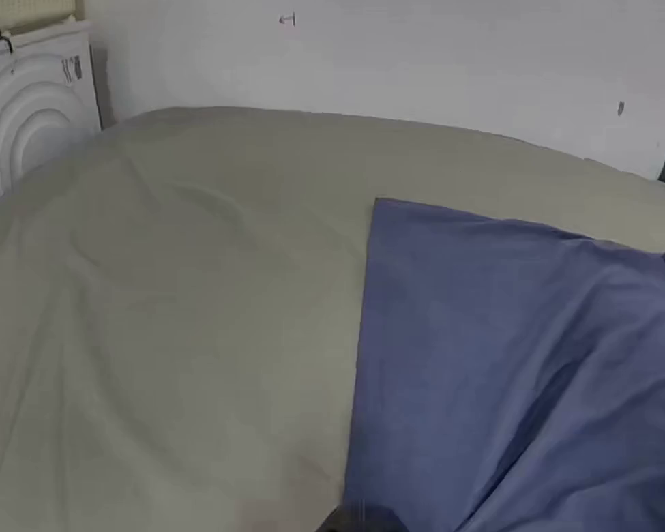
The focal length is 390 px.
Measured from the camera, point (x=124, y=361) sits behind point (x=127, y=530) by 10.4 cm.
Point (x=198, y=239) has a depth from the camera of 42.0 cm.
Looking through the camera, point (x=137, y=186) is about 56.4 cm away.
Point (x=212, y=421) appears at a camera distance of 23.5 cm.
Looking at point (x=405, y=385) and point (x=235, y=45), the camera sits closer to point (x=405, y=385).
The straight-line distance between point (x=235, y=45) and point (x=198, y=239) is 88.3 cm.
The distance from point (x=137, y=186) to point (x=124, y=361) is 37.9 cm.
